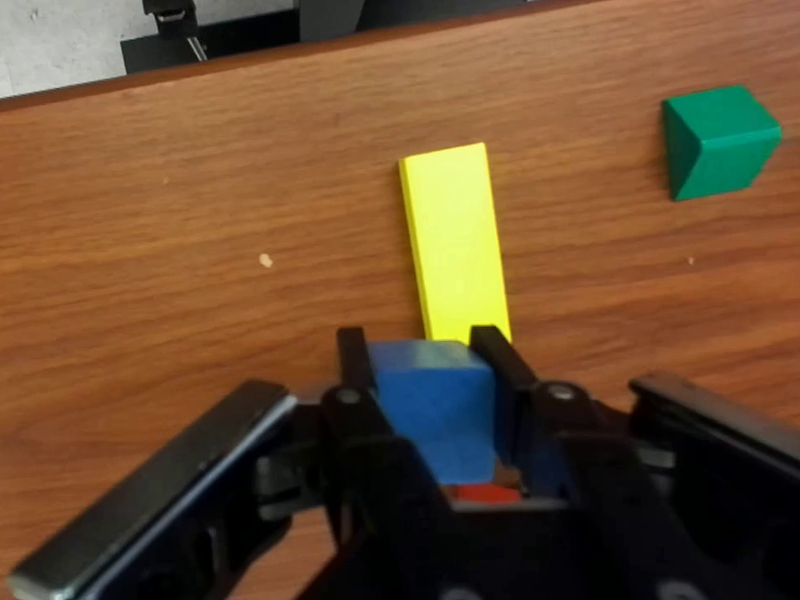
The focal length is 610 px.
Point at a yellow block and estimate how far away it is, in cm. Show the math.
Pixel: (446, 173)
Edge pixels: (413, 253), (498, 241)
Apparent size = √((498 − 413)² + (253 − 241)²) = 86 px
Real size ≈ 3.3 cm
Distance = focal length × real size ÷ apparent size = 610 × 3.3 ÷ 86 = 23.4 cm
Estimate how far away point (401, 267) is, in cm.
24.6
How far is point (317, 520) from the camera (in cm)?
26.5
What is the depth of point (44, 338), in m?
0.247
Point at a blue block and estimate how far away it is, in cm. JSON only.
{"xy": [435, 380], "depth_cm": 14.9}
